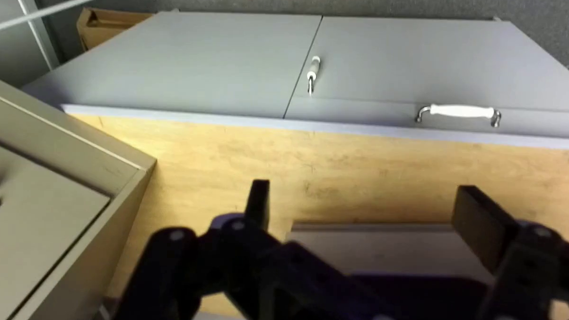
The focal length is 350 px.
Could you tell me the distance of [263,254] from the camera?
0.095 meters

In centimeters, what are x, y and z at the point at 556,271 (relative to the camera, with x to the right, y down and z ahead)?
(6.9, 2.8, 8.7)

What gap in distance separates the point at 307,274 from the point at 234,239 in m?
0.033

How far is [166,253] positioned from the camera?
0.100m

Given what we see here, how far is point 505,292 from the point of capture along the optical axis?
0.255 feet

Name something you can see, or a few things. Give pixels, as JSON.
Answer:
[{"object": "wooden counter", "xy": [212, 159]}, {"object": "tan filing cabinet", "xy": [47, 239]}]

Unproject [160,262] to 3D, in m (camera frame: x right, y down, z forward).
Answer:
(-0.034, 0.028, 0.096)

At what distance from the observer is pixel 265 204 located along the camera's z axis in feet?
0.447

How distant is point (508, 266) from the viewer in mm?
89

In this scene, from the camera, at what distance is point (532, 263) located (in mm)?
90

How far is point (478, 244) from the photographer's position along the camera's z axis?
0.448 ft

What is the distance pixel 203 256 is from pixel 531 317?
0.284ft

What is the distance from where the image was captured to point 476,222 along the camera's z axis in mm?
139

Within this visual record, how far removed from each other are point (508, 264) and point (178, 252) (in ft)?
0.296

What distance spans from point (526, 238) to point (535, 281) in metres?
0.030
